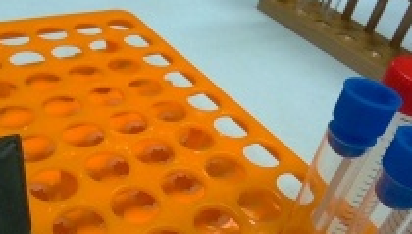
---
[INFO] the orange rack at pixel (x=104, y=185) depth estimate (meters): 0.163
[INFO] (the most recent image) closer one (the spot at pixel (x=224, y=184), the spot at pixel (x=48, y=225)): spot at pixel (x=48, y=225)
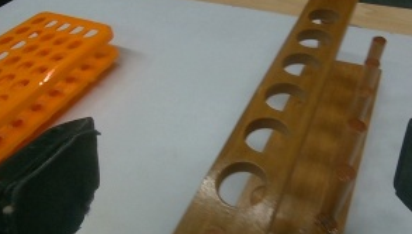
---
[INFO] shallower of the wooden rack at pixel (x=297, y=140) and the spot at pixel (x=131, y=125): wooden rack at pixel (x=297, y=140)
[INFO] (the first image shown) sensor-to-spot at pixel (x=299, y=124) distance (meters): 0.310
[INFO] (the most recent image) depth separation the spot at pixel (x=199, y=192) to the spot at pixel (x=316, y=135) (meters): 0.098
